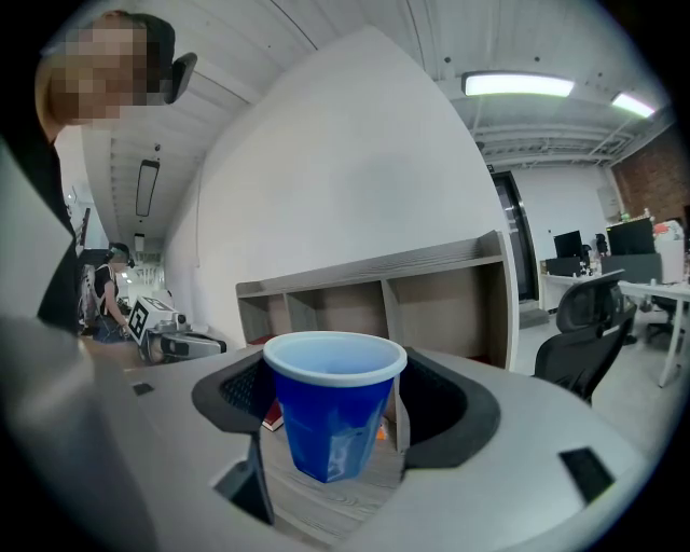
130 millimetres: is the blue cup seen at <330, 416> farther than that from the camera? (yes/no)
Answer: No.
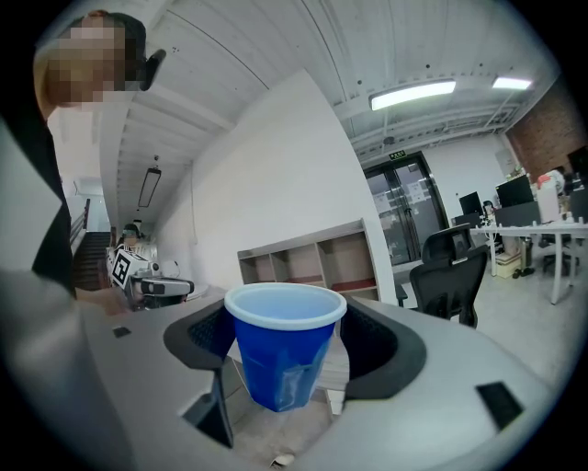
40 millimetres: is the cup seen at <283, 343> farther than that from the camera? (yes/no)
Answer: Yes.
